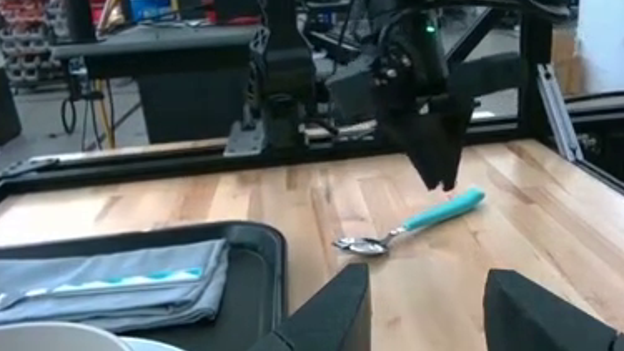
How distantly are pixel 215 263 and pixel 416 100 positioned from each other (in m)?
0.221

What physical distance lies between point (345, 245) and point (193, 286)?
0.456ft

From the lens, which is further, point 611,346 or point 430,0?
point 430,0

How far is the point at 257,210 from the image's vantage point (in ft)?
1.996

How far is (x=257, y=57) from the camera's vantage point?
69.2 centimetres

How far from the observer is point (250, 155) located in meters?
0.736

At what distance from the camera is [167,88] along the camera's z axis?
1534 mm

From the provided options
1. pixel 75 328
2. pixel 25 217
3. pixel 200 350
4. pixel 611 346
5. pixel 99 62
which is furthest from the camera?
pixel 99 62

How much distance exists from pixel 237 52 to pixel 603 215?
76.9 centimetres

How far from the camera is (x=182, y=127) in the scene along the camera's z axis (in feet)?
5.082

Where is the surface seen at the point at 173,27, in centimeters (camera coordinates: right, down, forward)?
(-29.9, -32.6, 124.5)

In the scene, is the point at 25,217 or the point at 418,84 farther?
the point at 25,217

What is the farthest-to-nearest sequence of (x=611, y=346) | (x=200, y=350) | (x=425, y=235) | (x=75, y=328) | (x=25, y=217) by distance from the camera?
1. (x=25, y=217)
2. (x=425, y=235)
3. (x=200, y=350)
4. (x=75, y=328)
5. (x=611, y=346)

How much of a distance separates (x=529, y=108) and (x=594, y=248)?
1.131 ft

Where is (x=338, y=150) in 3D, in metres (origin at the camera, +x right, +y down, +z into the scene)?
(0.039, -0.034, 0.747)

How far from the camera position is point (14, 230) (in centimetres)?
62.1

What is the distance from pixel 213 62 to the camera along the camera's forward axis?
1.087 metres

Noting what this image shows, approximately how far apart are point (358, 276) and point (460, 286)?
1.148 ft

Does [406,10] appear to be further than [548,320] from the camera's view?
Yes

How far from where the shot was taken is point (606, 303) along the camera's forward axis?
0.377 meters

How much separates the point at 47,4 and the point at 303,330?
15.899ft

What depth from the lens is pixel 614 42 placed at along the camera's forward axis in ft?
11.415

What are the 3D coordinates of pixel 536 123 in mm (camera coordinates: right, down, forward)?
(327, -76, 752)
